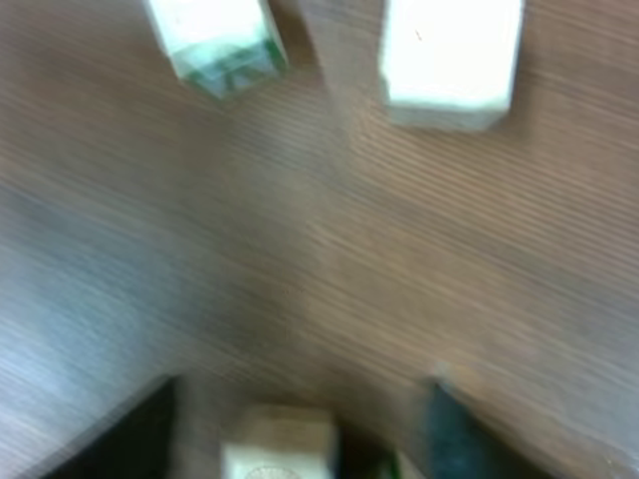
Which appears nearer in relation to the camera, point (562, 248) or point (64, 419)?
point (562, 248)

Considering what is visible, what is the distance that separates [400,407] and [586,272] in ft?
0.242

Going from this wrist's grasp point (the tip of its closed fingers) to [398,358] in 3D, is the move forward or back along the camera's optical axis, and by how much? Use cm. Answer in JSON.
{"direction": "forward", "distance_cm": 5.2}

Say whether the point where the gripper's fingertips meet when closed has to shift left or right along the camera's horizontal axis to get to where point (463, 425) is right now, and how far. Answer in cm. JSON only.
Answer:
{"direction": "right", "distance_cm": 2.9}

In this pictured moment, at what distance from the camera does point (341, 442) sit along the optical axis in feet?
0.496

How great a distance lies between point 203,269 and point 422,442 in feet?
0.316

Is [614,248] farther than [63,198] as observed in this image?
No

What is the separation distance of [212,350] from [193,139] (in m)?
0.076

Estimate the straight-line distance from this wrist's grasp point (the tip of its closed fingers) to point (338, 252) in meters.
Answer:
0.060

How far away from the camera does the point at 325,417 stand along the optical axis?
0.495 ft

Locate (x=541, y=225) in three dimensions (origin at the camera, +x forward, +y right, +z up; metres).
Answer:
(0.137, 0.069, 0.004)

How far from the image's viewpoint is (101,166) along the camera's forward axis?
0.506 feet

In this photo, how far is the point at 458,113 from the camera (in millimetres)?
124

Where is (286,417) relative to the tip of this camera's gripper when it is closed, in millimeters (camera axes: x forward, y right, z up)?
(57, -8, -28)

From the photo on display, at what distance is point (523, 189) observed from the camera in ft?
0.449

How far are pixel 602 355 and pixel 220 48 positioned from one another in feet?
0.490

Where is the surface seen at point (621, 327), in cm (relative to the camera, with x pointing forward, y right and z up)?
(13.7, 9.3, -2.7)

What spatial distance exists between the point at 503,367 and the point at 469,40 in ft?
0.328

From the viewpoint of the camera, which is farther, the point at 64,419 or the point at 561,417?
the point at 64,419

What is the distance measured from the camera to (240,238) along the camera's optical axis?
150mm

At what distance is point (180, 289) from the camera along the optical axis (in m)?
0.154

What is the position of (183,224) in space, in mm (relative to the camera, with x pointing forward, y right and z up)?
(152, -49, 5)

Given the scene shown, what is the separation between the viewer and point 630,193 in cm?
13.3

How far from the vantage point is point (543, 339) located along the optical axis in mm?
140

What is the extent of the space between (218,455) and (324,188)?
0.346ft
